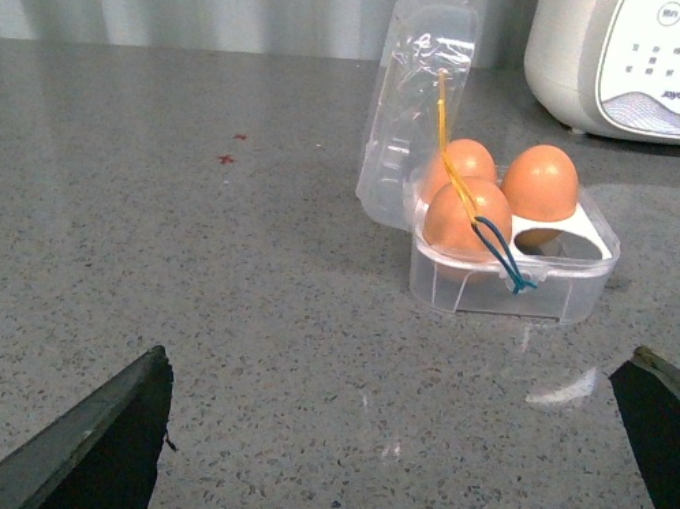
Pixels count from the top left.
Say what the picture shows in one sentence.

The picture shows a gripper's view of a speckled gray surface with an open clear container of brown eggs near a white appliance.

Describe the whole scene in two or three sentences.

An open clear plastic container holding three brown eggs sits on a speckled gray surface, with a yellow and blue cord hanging from its raised lid. Part of a white appliance with buttons is visible at the upper right. Two dark gripper fingers reach in from the lower left and right edges.

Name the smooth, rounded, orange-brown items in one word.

Eggs

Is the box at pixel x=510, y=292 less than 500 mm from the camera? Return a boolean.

True

